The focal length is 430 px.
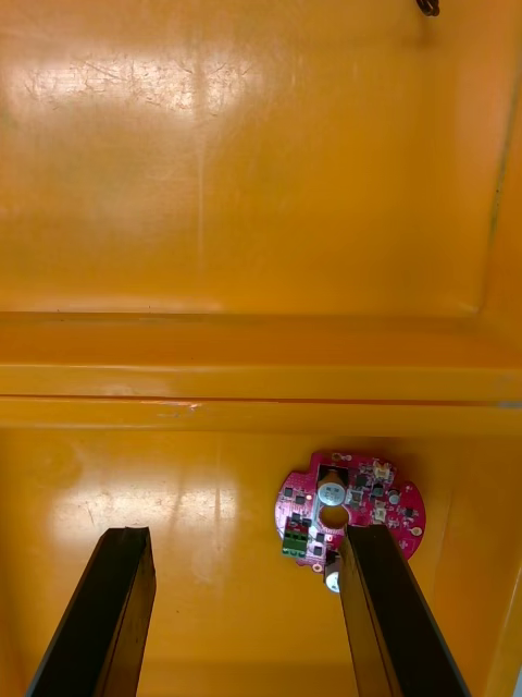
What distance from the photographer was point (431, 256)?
0.738 ft

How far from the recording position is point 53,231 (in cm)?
22.4

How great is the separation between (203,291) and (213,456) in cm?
10.3

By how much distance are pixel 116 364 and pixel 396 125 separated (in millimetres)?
173

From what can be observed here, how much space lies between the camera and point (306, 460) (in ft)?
0.859

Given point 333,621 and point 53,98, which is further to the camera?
point 333,621

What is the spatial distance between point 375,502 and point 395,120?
0.210 metres

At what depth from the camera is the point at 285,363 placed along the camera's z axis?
0.180m

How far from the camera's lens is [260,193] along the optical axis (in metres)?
0.217

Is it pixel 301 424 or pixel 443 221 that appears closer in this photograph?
pixel 301 424

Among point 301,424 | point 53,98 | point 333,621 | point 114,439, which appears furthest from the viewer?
point 333,621

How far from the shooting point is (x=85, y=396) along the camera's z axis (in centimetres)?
18.3

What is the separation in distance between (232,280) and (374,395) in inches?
3.83

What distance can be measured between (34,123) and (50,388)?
13.2 cm

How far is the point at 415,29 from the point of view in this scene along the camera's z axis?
0.194 metres

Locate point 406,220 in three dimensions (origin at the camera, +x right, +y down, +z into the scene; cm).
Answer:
(8.0, -6.1, 22.0)

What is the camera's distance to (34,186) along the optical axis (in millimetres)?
218

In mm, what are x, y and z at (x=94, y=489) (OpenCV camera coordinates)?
(-100, 97, 271)

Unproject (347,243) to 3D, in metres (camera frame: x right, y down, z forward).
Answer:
(0.051, -0.049, 0.224)

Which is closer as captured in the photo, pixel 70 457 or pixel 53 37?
pixel 53 37

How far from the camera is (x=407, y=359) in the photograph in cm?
18.3

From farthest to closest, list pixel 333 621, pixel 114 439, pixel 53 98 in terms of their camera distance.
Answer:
pixel 333 621 > pixel 114 439 > pixel 53 98

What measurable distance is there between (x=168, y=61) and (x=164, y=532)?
0.888 feet
